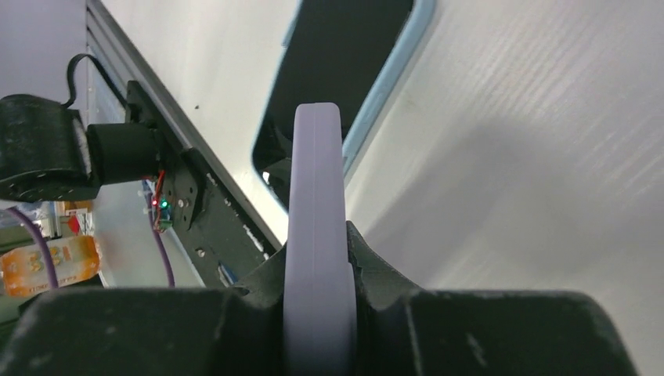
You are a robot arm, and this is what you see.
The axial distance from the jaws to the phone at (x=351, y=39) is 7.9 centimetres.
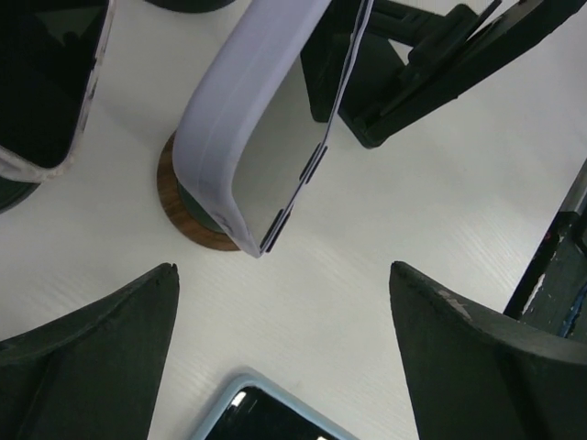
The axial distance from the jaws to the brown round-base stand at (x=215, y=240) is 7.3 centimetres.
